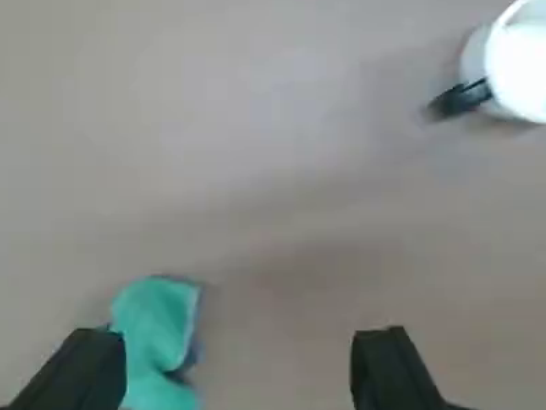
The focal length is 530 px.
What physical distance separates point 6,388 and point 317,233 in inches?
13.00

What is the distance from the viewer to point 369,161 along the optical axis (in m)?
0.47

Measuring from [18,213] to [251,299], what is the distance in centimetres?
22.7

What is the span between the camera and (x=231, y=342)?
498 mm

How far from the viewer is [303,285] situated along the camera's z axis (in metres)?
0.49

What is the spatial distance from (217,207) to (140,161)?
0.264 ft

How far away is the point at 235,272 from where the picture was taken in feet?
1.60

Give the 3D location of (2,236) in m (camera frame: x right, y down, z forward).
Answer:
(-0.249, 0.029, 0.489)

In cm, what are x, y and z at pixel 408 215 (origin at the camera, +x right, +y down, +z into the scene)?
(12.0, 0.9, 47.4)

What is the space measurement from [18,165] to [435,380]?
1.408 ft

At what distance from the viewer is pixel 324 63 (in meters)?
0.46

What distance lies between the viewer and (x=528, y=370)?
1.616ft

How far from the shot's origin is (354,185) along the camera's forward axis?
471 mm

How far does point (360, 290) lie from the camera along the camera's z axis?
1.596 feet

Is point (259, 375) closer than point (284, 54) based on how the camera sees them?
No

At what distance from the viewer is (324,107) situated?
46.2cm

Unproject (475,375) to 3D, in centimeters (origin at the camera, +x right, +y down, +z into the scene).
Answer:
(18.6, 15.6, 49.5)

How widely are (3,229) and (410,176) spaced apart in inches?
14.69

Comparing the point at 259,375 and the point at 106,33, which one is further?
the point at 259,375

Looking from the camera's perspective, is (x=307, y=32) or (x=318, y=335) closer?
(x=307, y=32)

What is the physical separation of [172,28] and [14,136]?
0.17 meters
